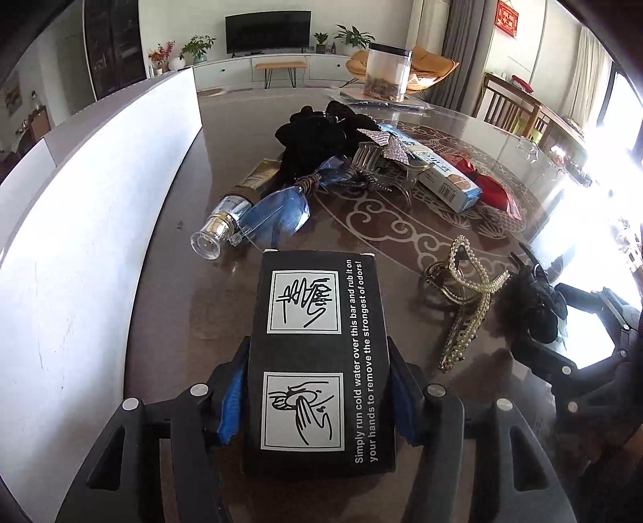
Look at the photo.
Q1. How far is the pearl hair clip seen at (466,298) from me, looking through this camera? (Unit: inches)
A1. Estimated at 6in.

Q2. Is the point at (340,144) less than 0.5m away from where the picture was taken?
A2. yes

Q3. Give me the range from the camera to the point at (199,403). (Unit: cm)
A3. It's roughly 7cm from the lens.

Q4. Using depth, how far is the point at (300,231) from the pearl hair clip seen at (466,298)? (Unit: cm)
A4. It's about 13cm.

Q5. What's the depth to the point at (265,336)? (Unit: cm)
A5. Around 10cm.

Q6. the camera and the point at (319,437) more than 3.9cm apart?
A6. yes

